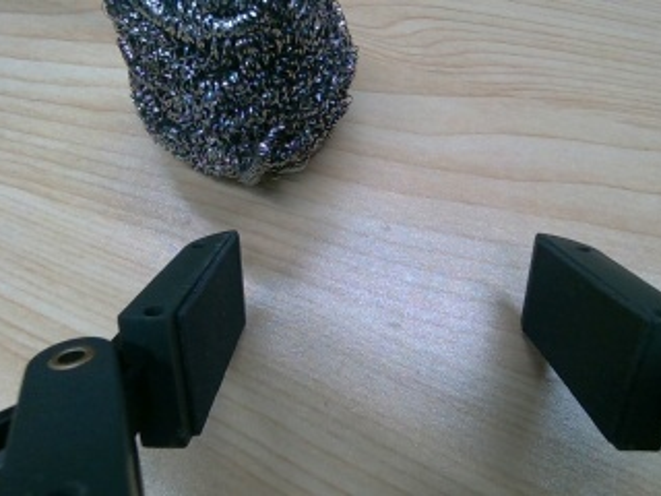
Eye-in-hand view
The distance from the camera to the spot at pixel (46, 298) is 11.1 cm.
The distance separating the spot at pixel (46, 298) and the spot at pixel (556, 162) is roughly 14.1 cm.
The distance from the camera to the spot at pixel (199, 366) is 7.1 cm.
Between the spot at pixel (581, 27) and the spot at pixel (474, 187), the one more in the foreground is the spot at pixel (474, 187).
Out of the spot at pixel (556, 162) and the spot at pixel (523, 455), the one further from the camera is the spot at pixel (556, 162).
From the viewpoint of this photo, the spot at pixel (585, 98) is 13.9 cm away.
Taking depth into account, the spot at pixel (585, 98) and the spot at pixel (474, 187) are 5.4 cm apart.
